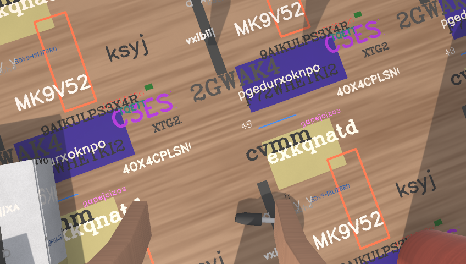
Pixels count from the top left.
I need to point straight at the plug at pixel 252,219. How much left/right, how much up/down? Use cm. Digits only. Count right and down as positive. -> (2.6, 5.2)
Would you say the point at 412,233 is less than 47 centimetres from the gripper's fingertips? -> Yep.
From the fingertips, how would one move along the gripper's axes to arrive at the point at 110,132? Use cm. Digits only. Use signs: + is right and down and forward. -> (-8.6, -0.7, 10.0)
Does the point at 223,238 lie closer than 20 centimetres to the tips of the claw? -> Yep.
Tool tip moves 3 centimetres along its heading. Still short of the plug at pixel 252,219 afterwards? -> Yep.
